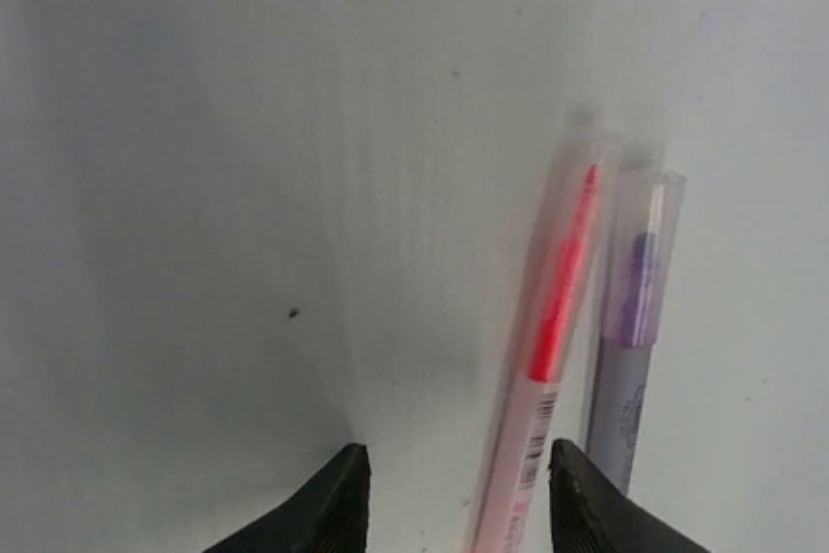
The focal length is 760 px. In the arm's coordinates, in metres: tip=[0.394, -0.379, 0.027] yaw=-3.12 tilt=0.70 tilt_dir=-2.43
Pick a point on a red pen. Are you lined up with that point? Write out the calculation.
Red pen: at (581, 166)
Going straight down, the gripper lands at: (420, 429)
Offset right in the picture ≈ 0.037 m
Offset up in the picture ≈ 0.050 m
Picture right, in the arm's axes = (cos(yaw), sin(yaw)) = (cos(-3.12), sin(-3.12)) = (-1.000, -0.022)
Picture up, in the arm's axes = (-sin(yaw), cos(yaw)) = (0.022, -1.000)
Move = offset right * picture right + offset up * picture up = 0.037 * (-1.000, -0.022) + 0.050 * (0.022, -1.000) = (-0.036, -0.051) m
New position = tip + move = (0.394, -0.379) + (-0.036, -0.051) = (0.358, -0.430) m
Length of the move = sqrt((-0.036)^2 + (-0.051)^2) = 0.062 m
Lined up (within 0.02 m)? 0.062 >= 0.02, so no
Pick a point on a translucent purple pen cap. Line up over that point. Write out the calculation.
Translucent purple pen cap: at (650, 195)
Going straight down, the gripper lands at: (420, 429)
Offset right in the picture ≈ 0.058 m
Offset up in the picture ≈ 0.042 m
Picture right, in the arm's axes = (cos(yaw), sin(yaw)) = (cos(-3.12), sin(-3.12)) = (-1.000, -0.022)
Picture up, in the arm's axes = (-sin(yaw), cos(yaw)) = (0.022, -1.000)
Move = offset right * picture right + offset up * picture up = 0.058 * (-1.000, -0.022) + 0.042 * (0.022, -1.000) = (-0.057, -0.043) m
New position = tip + move = (0.394, -0.379) + (-0.057, -0.043) = (0.337, -0.422) m
Length of the move = sqrt((-0.057)^2 + (-0.043)^2) = 0.071 m
Lined up before moving (within 0.02 m)? 0.071 >= 0.02, so no
